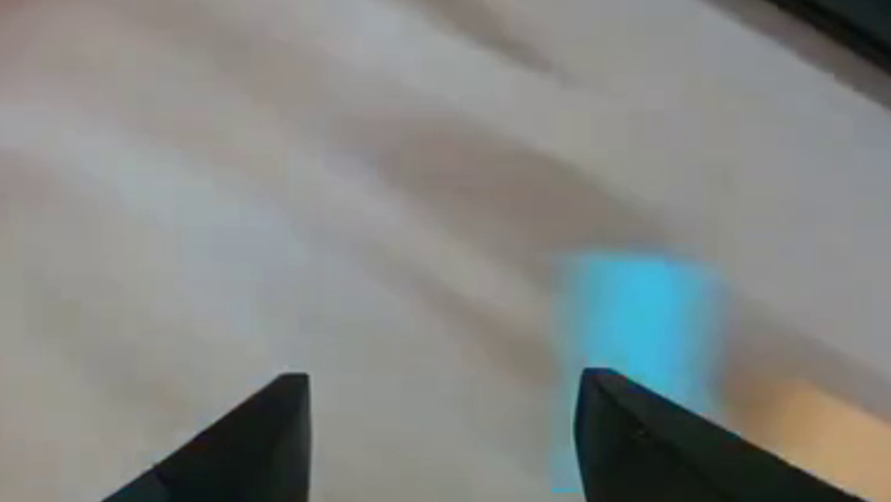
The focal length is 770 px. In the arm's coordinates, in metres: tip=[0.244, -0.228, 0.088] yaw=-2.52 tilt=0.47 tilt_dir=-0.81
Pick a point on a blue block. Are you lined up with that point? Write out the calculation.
Blue block: pixel (639, 352)
Going straight down, the gripper lands at: (436, 383)
Error right in the image ≈ 0.053 m
Error up in the image ≈ 0.007 m
Image right, in the arm's axes = (cos(yaw), sin(yaw)) = (cos(-2.52), sin(-2.52)) = (-0.813, -0.582)
Image up, in the arm's axes = (-sin(yaw), cos(yaw)) = (0.582, -0.813)
Move = error right * image right + error up * image up = 0.053 * (-0.813, -0.582) + 0.007 * (0.582, -0.813) = (-0.039, -0.037) m
New position = tip + move = (0.244, -0.228) + (-0.039, -0.037) = (0.205, -0.265) m
Length of the move = sqrt((-0.039)^2 + (-0.037)^2) = 0.054 m
Lined up (within 0.02 m)? 0.054 >= 0.02, so no
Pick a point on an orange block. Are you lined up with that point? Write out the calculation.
Orange block: pixel (835, 439)
Going straight down, the gripper lands at: (436, 383)
Error right in the image ≈ 0.104 m
Error up in the image ≈ -0.015 m
Image right, in the arm's axes = (cos(yaw), sin(yaw)) = (cos(-2.52), sin(-2.52)) = (-0.813, -0.582)
Image up, in the arm's axes = (-sin(yaw), cos(yaw)) = (0.582, -0.813)
Move = error right * image right + error up * image up = 0.104 * (-0.813, -0.582) + (-0.015) * (0.582, -0.813) = (-0.093, -0.048) m
New position = tip + move = (0.244, -0.228) + (-0.093, -0.048) = (0.151, -0.276) m
Length of the move = sqrt((-0.093)^2 + (-0.048)^2) = 0.105 m
Lined up (within 0.02 m)? 0.105 >= 0.02, so no
